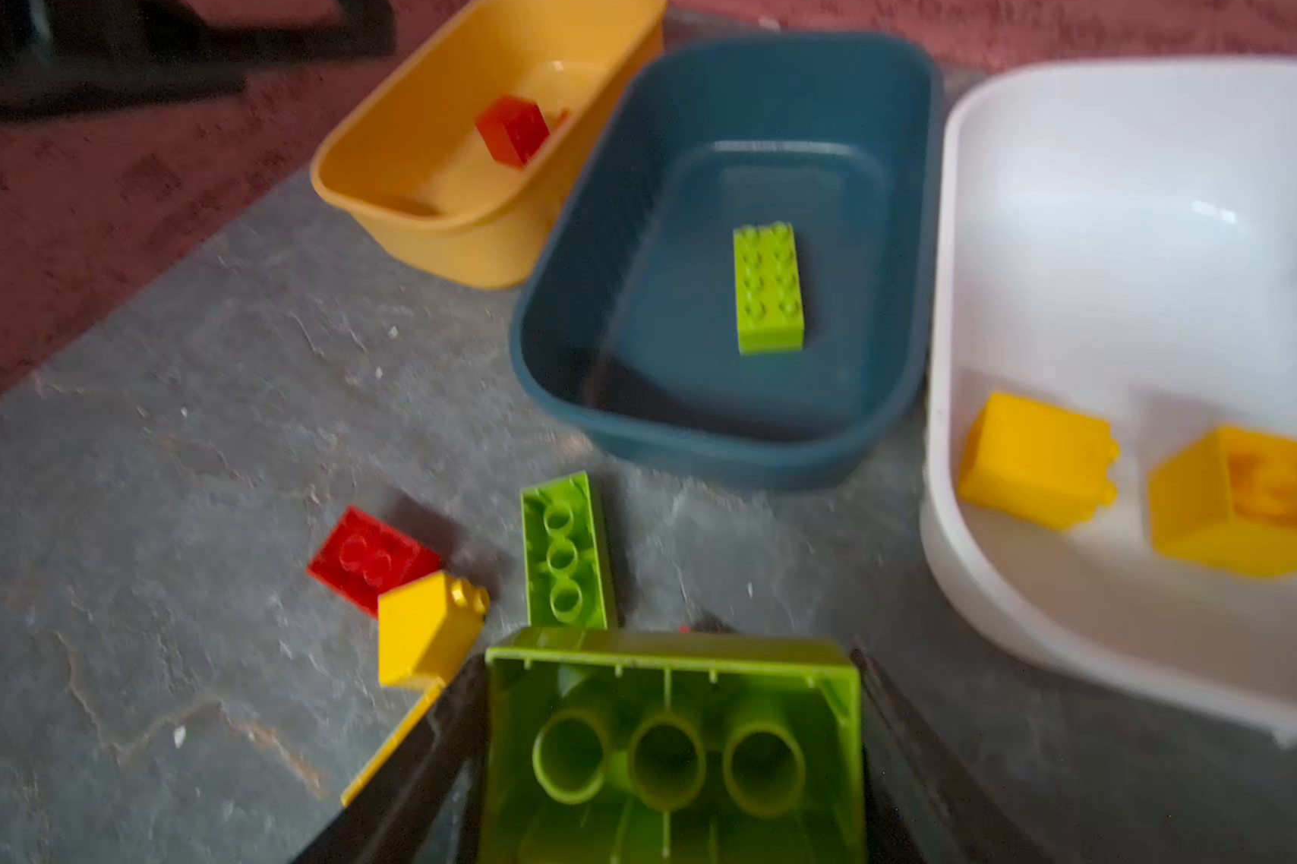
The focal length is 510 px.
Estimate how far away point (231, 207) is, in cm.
47.2
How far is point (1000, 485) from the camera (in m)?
0.188
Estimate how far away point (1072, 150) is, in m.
0.251
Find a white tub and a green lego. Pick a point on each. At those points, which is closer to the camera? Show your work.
White tub: at (1165, 283), depth ≈ 23.9 cm
Green lego: at (765, 251), depth ≈ 27.0 cm
Depths: 23.9 < 27.0
Closer: white tub
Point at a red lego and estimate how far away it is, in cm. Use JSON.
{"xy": [370, 558], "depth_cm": 23.0}
